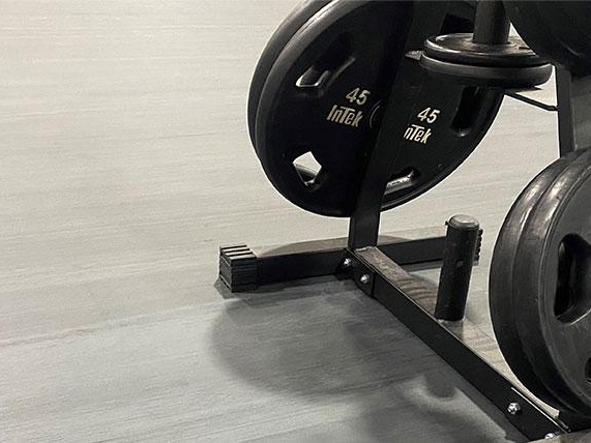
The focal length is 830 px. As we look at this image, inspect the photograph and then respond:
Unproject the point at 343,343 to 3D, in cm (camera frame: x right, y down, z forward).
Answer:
(7, 18, 124)

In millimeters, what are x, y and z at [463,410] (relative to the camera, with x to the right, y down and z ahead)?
(224, 252, 1113)

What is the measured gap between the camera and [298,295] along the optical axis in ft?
4.51

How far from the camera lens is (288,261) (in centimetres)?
140

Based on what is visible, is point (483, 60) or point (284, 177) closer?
point (483, 60)

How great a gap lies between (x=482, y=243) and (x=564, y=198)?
82 centimetres

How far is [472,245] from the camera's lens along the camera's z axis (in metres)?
1.20

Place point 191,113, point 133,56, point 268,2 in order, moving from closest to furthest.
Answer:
1. point 191,113
2. point 133,56
3. point 268,2

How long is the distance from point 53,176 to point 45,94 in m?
0.65

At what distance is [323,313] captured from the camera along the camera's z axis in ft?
4.34

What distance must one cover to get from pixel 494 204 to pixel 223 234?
0.63 m

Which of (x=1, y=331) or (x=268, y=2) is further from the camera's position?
(x=268, y=2)

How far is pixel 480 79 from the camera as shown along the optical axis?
1011 mm

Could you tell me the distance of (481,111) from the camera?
4.36 feet

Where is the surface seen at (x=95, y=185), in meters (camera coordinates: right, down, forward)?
(-0.42, -0.08, 1.76)

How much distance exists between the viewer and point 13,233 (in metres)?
1.52

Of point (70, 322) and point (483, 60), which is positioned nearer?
point (483, 60)

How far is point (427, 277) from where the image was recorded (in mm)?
1480

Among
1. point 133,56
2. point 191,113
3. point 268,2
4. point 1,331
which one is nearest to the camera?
point 1,331

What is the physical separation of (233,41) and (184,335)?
2154 millimetres

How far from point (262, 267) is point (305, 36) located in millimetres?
411

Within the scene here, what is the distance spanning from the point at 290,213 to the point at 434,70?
28.1 inches

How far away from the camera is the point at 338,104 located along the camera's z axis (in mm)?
1244
